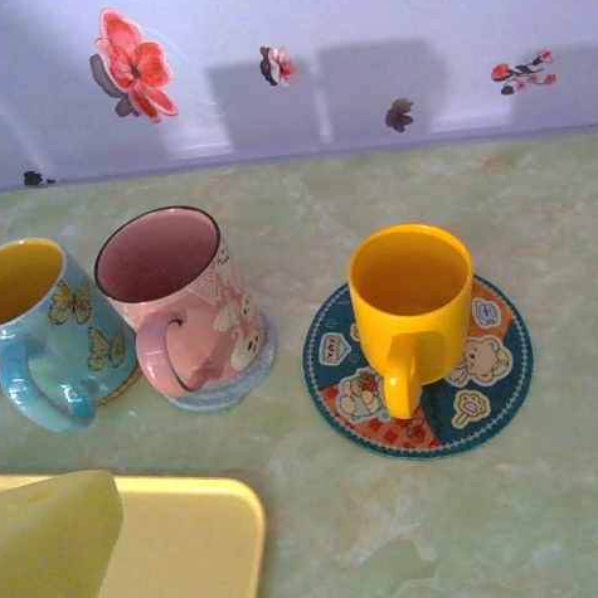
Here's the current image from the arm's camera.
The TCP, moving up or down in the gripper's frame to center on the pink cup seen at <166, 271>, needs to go 7 cm down.
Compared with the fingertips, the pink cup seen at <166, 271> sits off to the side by 14 cm to the left.
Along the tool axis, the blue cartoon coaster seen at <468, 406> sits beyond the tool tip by 22 cm.
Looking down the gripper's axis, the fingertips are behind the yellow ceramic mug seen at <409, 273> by 27 cm.
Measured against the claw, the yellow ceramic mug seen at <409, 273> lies right.
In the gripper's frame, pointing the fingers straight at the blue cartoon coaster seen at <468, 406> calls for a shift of 8 cm to the right and 15 cm down.
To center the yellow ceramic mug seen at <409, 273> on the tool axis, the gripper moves 4 cm to the right and 7 cm down.
